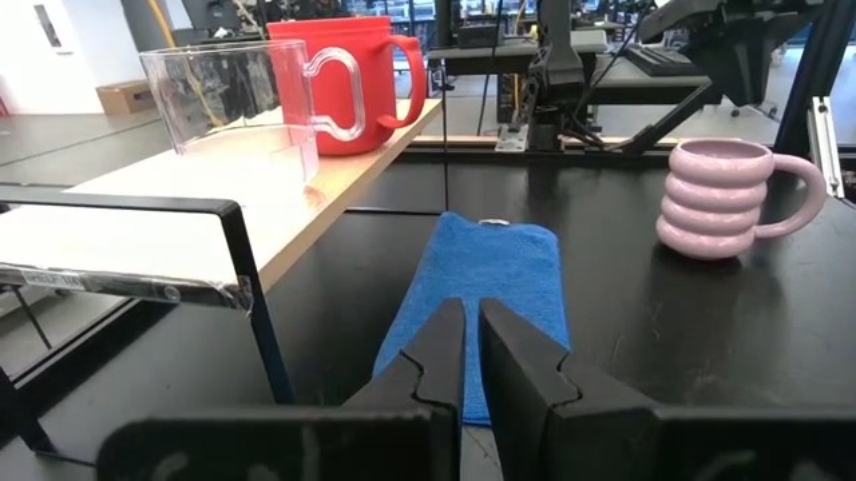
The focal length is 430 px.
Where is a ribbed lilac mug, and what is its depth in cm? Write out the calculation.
Location: (709, 227)
Endpoints: (732, 255), (754, 144)
Size in pixels = √((754 - 732)² + (255 - 144)²) = 113 px
Real size ≈ 10.9 cm
Distance from the camera = focal length · real size / size in pixels = 430 · 10.9 / 113 = 41.5 cm
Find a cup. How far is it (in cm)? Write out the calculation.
Location: (230, 87)
Endpoints: (248, 43), (262, 199)
Size in pixels = √((262 - 248)² + (199 - 43)²) = 157 px
Real size ≈ 6.9 cm
Distance from the camera = focal length · real size / size in pixels = 430 · 6.9 / 157 = 18.9 cm
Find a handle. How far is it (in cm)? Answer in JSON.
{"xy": [792, 165], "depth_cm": 40.0}
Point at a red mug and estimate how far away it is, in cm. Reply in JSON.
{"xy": [361, 35], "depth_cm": 28.6}
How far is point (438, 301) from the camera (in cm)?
39.1
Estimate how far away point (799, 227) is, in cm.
41.9
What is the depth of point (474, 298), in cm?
39.4
